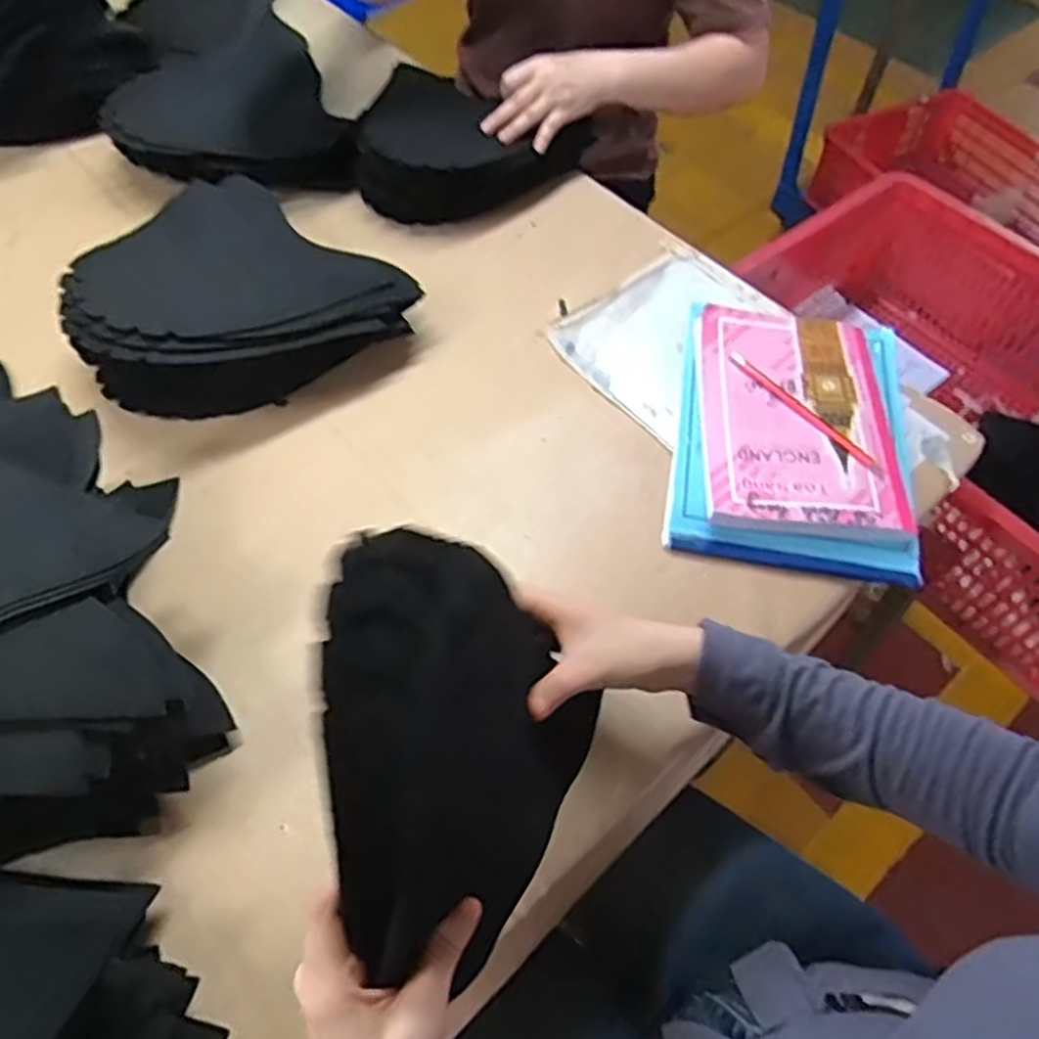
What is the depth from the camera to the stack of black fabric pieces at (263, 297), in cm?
73.4
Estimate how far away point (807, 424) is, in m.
0.696
